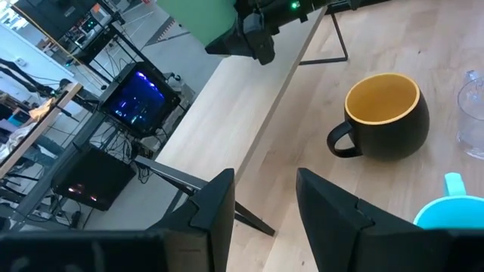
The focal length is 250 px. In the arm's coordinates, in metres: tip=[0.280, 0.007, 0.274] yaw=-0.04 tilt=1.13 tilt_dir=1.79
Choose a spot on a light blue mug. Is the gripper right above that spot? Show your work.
Light blue mug: at (454, 211)
Where the gripper would land: below the picture
Error right in the picture ≈ 0.111 m
Error up in the picture ≈ 0.045 m
Picture right, in the arm's axes = (cos(yaw), sin(yaw)) = (cos(-0.04), sin(-0.04)) = (0.999, -0.040)
Picture up, in the arm's axes = (-sin(yaw), cos(yaw)) = (0.040, 0.999)
Move = error right × picture right + error up × picture up = 0.111 × (0.999, -0.040) + 0.045 × (0.040, 0.999) = (0.113, 0.041) m
New position = tip + move = (0.280, 0.007) + (0.113, 0.041) = (0.393, 0.048) m
Length of the move = √(0.113² + 0.041²) = 0.120 m
Lined up (within 0.02 m)? 0.120 ≥ 0.02, so no
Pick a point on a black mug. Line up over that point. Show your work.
Black mug: at (386, 125)
Where the gripper would land: below the picture
Error right in the picture ≈ 0.086 m
Error up in the picture ≈ 0.148 m
Picture right, in the arm's axes = (cos(yaw), sin(yaw)) = (cos(-0.04), sin(-0.04)) = (0.999, -0.040)
Picture up, in the arm's axes = (-sin(yaw), cos(yaw)) = (0.040, 0.999)
Move = error right × picture right + error up × picture up = 0.086 × (0.999, -0.040) + 0.148 × (0.040, 0.999) = (0.092, 0.144) m
New position = tip + move = (0.280, 0.007) + (0.092, 0.144) = (0.372, 0.151) m
Length of the move = √(0.092² + 0.144²) = 0.171 m
Already lined up (within 0.02 m)? 0.171 ≥ 0.02, so no
